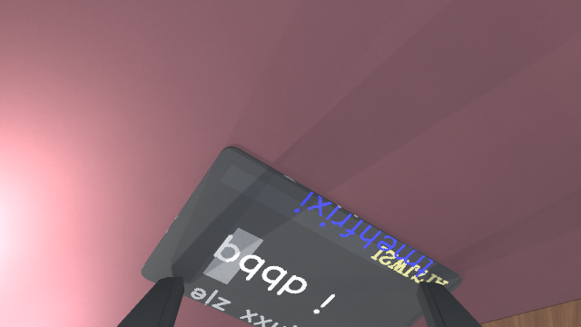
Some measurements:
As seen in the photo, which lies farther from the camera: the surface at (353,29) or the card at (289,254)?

The card at (289,254).

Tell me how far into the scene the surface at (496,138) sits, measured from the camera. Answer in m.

0.109 m.

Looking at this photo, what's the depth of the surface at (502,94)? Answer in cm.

10.3 cm.

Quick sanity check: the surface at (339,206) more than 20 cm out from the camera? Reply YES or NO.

NO.

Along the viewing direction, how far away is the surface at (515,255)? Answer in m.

0.129 m.

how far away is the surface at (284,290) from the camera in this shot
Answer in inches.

5.2 in.

